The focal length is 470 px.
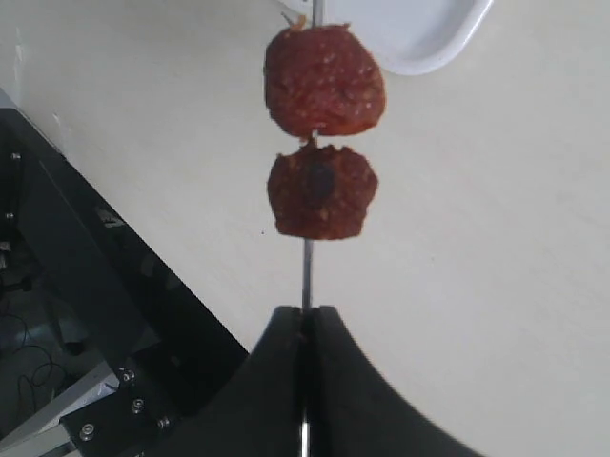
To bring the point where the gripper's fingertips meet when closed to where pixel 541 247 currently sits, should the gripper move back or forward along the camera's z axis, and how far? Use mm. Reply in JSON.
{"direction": "forward", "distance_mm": 91}

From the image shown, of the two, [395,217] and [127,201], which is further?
[127,201]

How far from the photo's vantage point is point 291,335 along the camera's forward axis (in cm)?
9.8

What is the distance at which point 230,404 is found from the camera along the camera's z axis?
2.91 inches

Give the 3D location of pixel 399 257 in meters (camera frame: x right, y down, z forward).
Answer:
(0.052, 0.025, 0.256)

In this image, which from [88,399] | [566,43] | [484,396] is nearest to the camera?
[566,43]

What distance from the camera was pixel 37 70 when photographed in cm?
48.8

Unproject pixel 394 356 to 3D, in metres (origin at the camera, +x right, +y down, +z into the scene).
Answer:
(0.051, 0.082, 0.266)

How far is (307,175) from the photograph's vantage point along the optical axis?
0.102 m

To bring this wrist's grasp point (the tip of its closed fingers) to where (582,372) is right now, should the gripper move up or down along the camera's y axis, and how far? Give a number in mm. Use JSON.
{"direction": "down", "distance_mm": 39}

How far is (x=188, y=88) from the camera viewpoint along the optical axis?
0.347 m

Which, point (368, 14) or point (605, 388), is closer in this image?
point (605, 388)

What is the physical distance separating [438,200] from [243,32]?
0.168 m

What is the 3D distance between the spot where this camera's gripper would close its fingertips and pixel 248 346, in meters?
0.236

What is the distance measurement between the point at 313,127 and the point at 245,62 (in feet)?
0.734

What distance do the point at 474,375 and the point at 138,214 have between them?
0.296 metres

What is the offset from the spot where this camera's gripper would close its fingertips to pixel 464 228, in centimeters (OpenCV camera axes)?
(8.0, -2.3, 11.2)

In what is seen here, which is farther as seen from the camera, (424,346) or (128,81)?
(128,81)

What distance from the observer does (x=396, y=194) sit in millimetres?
252

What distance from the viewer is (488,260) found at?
227mm

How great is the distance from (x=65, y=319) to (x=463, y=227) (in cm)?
229.7

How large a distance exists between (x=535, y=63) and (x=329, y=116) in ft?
0.477

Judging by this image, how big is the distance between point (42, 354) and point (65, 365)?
233mm

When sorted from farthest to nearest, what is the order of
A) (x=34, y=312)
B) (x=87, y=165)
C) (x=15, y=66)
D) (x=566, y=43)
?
(x=34, y=312), (x=15, y=66), (x=87, y=165), (x=566, y=43)

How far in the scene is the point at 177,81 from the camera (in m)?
0.353

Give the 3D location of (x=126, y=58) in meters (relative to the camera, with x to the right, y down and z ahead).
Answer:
(-0.146, -0.125, 0.389)

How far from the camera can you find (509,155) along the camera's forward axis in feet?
0.705
